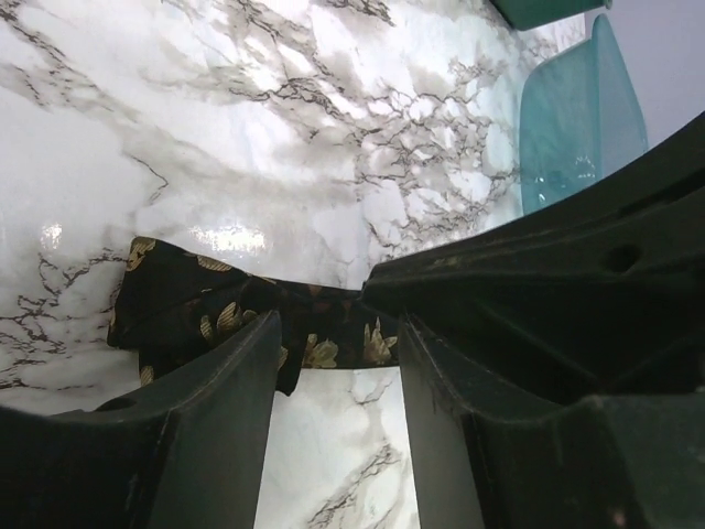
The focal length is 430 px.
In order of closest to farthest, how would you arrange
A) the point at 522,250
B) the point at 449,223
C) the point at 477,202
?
the point at 522,250 < the point at 449,223 < the point at 477,202

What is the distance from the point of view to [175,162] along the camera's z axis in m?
0.16

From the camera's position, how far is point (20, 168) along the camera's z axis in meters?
0.12

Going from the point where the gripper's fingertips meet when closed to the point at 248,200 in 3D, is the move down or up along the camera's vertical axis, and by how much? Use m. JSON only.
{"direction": "up", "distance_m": 0.048}

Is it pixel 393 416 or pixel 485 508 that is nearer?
pixel 485 508

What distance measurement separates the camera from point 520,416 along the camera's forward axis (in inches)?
2.59

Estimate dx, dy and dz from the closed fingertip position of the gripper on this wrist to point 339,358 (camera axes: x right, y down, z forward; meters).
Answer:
(-0.001, 0.023, 0.055)

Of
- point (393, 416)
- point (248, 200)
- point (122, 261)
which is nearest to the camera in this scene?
point (122, 261)

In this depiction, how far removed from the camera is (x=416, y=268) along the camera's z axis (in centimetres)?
14.1

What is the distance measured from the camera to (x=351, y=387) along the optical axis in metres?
0.23

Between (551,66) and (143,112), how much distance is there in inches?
15.43

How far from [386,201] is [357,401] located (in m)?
0.12

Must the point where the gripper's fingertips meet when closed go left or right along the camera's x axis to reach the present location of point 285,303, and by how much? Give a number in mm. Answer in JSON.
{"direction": "left", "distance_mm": 21}

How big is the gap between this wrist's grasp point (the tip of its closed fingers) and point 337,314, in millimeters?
51

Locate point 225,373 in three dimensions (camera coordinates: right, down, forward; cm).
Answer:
(-2.8, 2.2, 9.3)

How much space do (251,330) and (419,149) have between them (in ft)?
0.67

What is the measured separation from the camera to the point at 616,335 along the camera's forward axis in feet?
0.39

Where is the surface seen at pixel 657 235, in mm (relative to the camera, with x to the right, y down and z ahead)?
(71, -8, 100)

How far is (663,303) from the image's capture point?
0.10 meters

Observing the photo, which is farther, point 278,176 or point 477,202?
point 477,202

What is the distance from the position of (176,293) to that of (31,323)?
4.2cm

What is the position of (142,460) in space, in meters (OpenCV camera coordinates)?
(-0.028, 0.025, 0.055)

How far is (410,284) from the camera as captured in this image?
0.455 feet

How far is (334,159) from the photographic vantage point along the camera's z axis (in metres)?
0.23

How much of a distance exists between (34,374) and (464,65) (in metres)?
0.35

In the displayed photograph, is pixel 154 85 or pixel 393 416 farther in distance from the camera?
pixel 393 416

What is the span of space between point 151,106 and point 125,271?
2.48 inches
